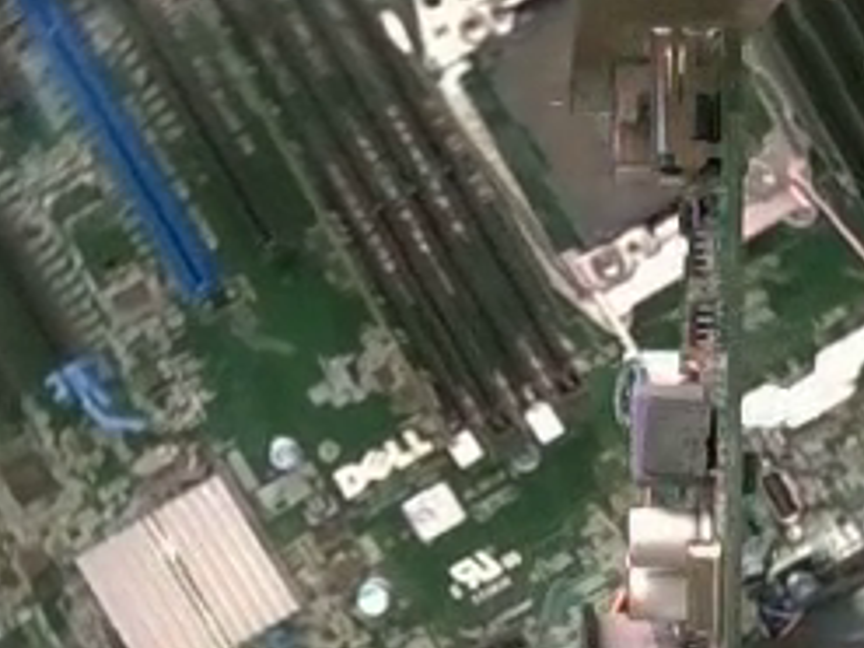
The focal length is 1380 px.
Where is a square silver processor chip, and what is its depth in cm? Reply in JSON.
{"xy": [187, 586], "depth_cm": 35.1}
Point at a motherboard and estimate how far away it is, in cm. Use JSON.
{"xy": [155, 190], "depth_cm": 34.5}
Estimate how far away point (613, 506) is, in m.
0.364
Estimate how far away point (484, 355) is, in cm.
35.9
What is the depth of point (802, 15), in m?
0.357
